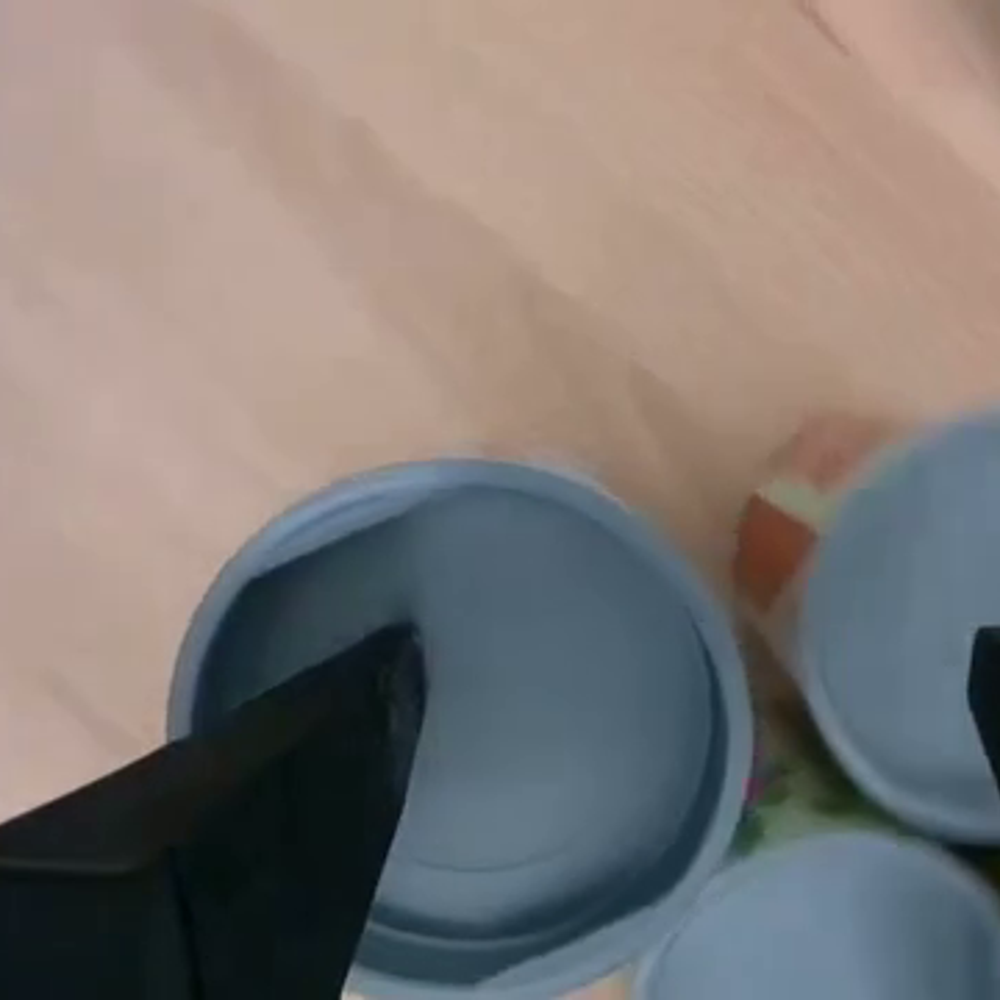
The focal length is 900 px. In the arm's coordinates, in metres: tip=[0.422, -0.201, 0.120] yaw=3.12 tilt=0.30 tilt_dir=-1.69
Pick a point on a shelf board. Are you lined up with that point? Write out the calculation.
Shelf board: pixel (159, 279)
Going straight down, the gripper lands at: (664, 572)
Gap right in the picture ≈ -0.099 m
Gap up in the picture ≈ 0.058 m
Picture right, in the arm's axes = (cos(yaw), sin(yaw)) = (cos(3.12), sin(3.12)) = (-1.000, 0.022)
Picture up, in the arm's axes = (-sin(yaw), cos(yaw)) = (-0.022, -1.000)
Move = gap right × picture right + gap up × picture up = -0.099 × (-1.000, 0.022) + 0.058 × (-0.022, -1.000) = (0.098, -0.060) m
Target = tip + move = (0.422, -0.201) + (0.098, -0.060) = (0.520, -0.261) m
Distance to move = √(0.098² + (-0.060)²) = 0.115 m
Lined up (within 0.02 m)? 0.115 ≥ 0.02, so no
